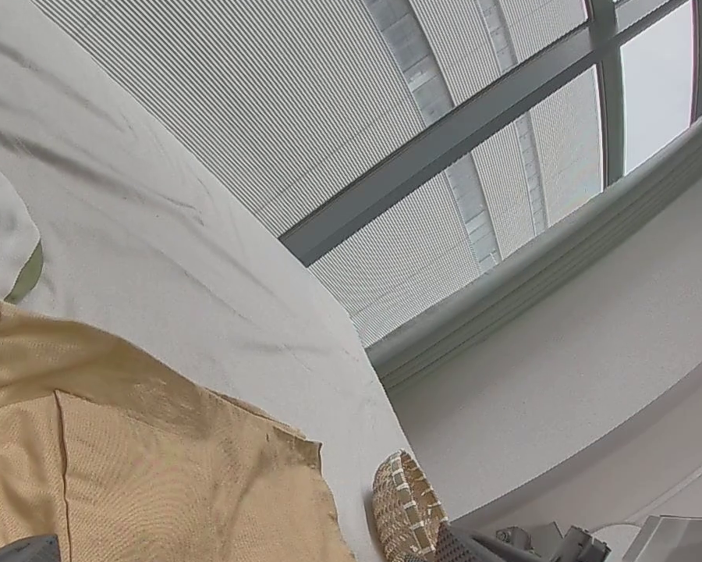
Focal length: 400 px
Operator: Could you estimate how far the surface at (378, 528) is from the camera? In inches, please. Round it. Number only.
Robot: 22
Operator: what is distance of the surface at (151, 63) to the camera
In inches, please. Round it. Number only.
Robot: 38
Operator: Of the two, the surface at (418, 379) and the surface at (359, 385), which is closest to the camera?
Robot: surface at (359, 385)
